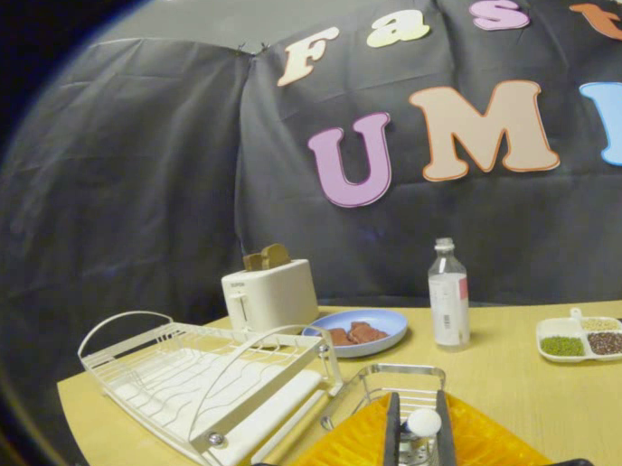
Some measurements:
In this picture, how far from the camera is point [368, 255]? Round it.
85 cm.
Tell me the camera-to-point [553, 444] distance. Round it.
12 cm.
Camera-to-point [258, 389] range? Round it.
25 cm.
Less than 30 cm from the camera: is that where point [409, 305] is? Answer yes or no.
No.
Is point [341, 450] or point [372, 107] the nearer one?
Point [341, 450].
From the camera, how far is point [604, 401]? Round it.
14 cm.
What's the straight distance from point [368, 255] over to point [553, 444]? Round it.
74 cm.
